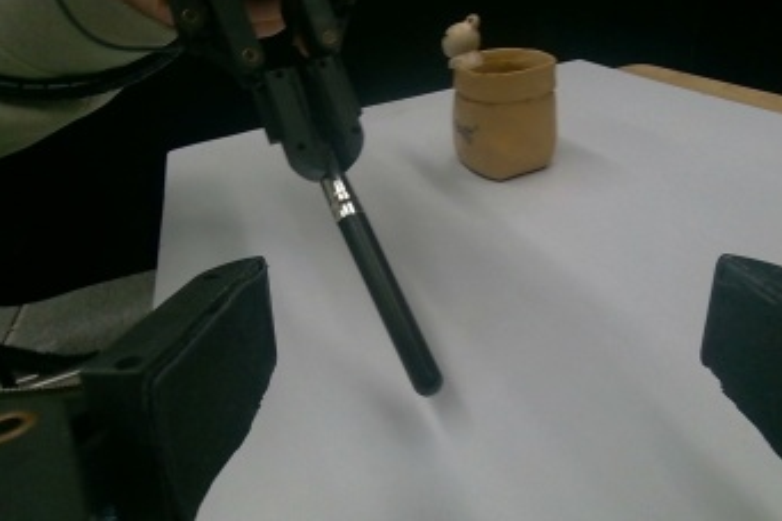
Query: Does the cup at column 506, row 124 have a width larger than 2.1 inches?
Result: yes
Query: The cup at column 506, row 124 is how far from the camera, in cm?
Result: Looks like 34.4 centimeters.
